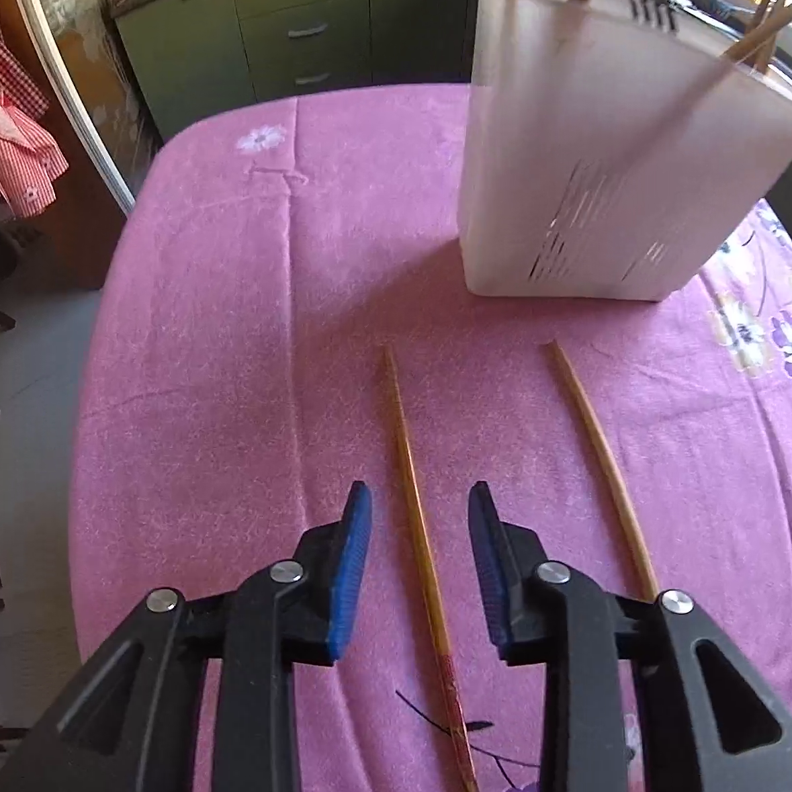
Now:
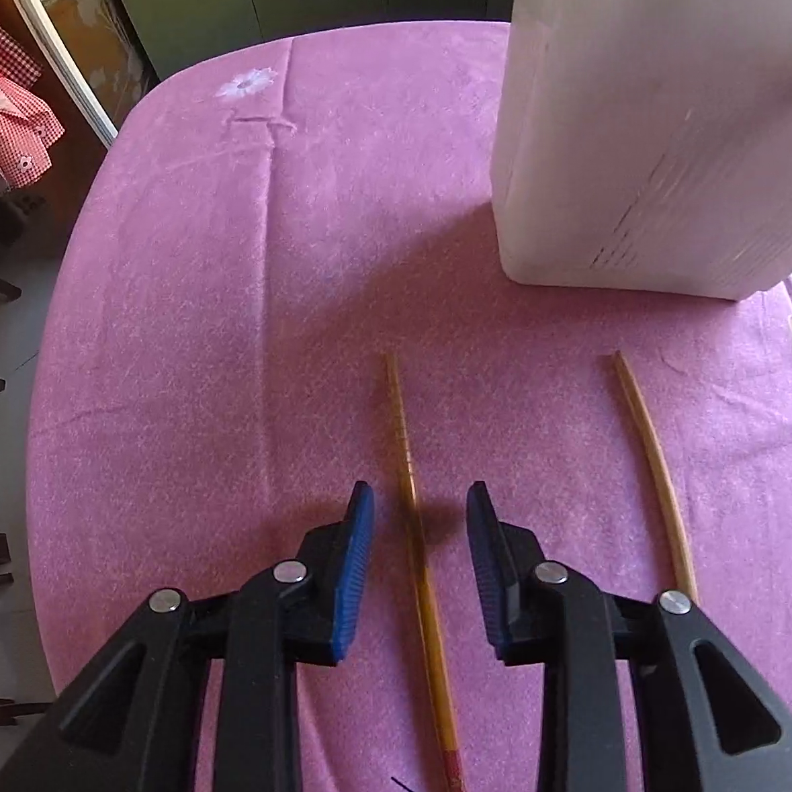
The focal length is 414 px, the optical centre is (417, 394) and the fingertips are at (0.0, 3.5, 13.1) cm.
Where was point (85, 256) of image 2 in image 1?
[129, 275]
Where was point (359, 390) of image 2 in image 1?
[365, 370]
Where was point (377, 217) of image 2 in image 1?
[374, 251]
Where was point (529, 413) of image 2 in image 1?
[488, 384]
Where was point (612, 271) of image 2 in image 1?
[547, 283]
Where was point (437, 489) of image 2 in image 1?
[423, 438]
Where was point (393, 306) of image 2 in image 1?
[387, 313]
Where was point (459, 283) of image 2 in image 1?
[435, 296]
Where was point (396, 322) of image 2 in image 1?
[390, 324]
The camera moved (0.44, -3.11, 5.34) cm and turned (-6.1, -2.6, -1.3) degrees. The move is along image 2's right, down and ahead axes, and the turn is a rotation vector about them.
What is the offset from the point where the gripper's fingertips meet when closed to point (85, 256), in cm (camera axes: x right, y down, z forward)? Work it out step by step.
Same point in image 1: (129, 275)
Lens distortion: too large to triangulate
Depth by eye ≈ 16.6 cm
Right of the camera ≈ -18.5 cm
Down from the camera ≈ -7.7 cm
From the fingertips = (right, down, depth) − fingertips = (-18.5, -7.7, 16.6) − (0.0, 3.5, 13.1) = (-18.5, -11.2, 3.5) cm
If I closed now, would that point be between the fingertips? no
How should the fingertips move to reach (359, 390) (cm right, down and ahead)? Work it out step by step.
Same point in image 1: (365, 370)
Lens distortion: small
Without the rotation = (365, 370) rotated by (6.1, 2.6, 1.3) degrees = (385, 325)
Parallax in y = 325 − 390 = -65 px
Pixels from centre = 325 − 394 = -69 px
Depth = (focal length × move down − pixels from centre × move ahead) / parallax = (414 × (-3.11) − (-69) × 5.34) / (-65) = (-1287.54 − (-368.46)) / (-65) = -919.08 / (-65) = 14.1 cm
Right of the camera = (x − centre x) × depth / focal length = (359 − 417) × 14.1 / 414 = -2.0 cm
Down from the camera = (y − centre y) × depth / focal length = (390 − 394) × 14.1 / 414 = -0.1 cm
From the fingertips = (right, down, depth) − fingertips = (-2.0, -0.1, 14.1) − (0.0, 3.5, 13.1) = (-2.0, -3.6, 1.0) cm
If I closed now, would that point be between the fingertips? no
